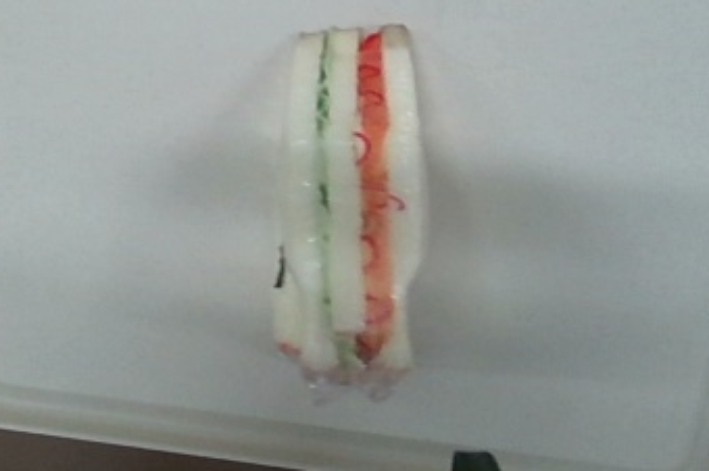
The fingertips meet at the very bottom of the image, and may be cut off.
<question>Next target the tray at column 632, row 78: what gripper-frame move gets the fingertips there, in centimeters? Count left and down and forward as positive.</question>
<answer>(-16.4, -7.4, 19.3)</answer>
